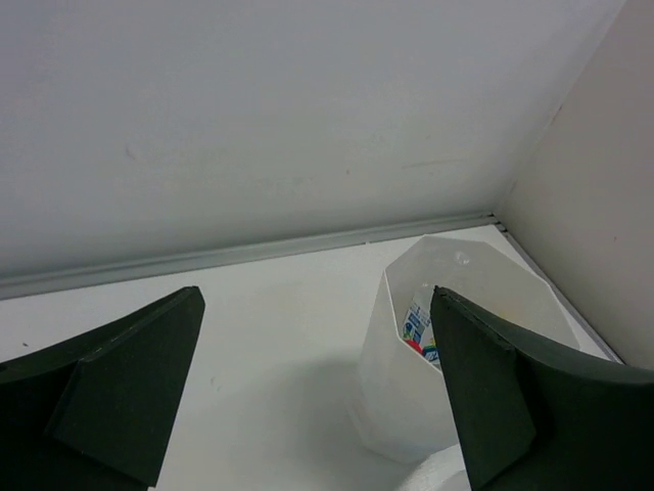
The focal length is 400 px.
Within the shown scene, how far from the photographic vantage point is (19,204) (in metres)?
0.601

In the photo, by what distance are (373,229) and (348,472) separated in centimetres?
52.1

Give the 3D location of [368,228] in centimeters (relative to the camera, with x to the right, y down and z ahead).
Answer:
(8.8, -4.1, 93.9)

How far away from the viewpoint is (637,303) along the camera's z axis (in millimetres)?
828

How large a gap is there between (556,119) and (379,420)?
80.8 cm

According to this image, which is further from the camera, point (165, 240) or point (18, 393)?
point (165, 240)

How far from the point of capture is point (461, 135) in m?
0.852

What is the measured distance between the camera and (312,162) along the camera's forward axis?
0.754 meters

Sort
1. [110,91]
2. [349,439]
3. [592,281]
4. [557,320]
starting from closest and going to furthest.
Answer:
[557,320]
[110,91]
[349,439]
[592,281]

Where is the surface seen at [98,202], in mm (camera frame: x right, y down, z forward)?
(-378, -71, 646)

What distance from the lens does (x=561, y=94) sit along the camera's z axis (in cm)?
87.3

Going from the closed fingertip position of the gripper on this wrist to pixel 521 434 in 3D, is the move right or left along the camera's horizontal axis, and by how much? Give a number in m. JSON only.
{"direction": "right", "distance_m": 0.045}

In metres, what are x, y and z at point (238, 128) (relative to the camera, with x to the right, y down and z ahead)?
(-0.150, -0.190, 0.648)

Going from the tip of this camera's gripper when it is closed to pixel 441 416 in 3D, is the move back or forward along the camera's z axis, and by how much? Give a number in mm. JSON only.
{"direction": "forward", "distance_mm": 259}

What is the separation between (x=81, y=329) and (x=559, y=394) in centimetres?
70.1

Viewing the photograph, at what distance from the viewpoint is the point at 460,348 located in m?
0.117

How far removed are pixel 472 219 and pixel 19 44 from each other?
95.8 cm

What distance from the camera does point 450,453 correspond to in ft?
1.979

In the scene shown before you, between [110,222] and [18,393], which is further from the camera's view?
[110,222]

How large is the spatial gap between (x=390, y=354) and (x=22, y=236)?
619mm

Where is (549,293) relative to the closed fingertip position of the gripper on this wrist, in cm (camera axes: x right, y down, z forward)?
(26.3, 3.7, 31.7)

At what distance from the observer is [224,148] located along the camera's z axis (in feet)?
2.180

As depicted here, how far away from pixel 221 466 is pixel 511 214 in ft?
3.026

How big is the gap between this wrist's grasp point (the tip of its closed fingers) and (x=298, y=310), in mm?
585

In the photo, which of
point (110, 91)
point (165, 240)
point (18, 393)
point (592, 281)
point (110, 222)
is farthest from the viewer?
point (592, 281)

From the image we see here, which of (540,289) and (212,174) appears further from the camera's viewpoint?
(212,174)

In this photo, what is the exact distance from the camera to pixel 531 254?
1042mm
